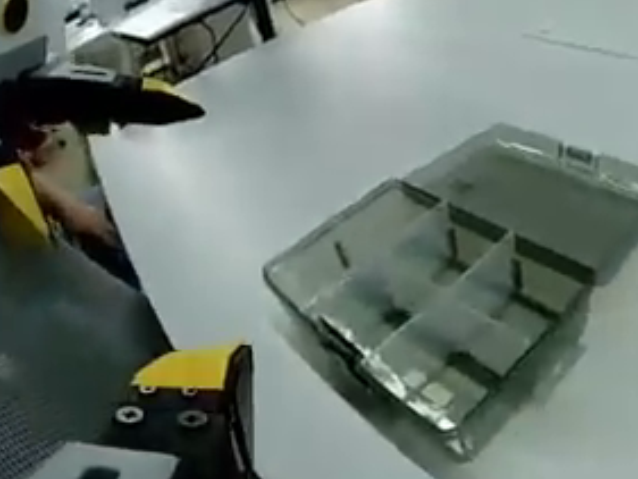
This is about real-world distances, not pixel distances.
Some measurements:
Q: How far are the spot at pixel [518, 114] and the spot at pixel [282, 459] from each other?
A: 38.1 cm
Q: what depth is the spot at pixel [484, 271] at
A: 24.7 cm
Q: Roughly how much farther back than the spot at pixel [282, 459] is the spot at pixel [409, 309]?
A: 5.1 cm
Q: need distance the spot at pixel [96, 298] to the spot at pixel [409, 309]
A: 23.9 cm
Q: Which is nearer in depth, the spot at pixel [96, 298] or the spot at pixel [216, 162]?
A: The spot at pixel [96, 298]
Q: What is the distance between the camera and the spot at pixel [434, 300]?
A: 23.4 cm
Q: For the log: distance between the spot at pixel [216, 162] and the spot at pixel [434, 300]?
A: 37.5 cm
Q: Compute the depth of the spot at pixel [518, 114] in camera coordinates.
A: 43.4 cm
